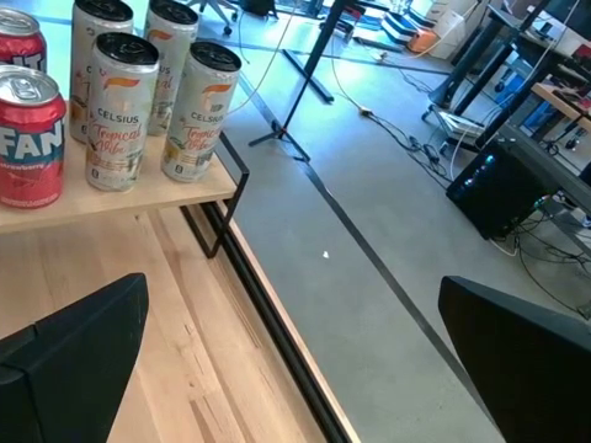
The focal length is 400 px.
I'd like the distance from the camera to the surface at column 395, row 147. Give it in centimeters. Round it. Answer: About 318 cm from the camera.
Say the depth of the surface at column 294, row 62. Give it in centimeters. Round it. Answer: 347 cm, roughly.
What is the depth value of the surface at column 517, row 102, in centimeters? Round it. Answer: About 302 cm.
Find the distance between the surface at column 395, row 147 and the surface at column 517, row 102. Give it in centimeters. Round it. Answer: Straight line: 90 cm.
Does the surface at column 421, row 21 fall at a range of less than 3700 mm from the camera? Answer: no
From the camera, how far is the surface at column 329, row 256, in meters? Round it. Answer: The depth is 2.03 m.
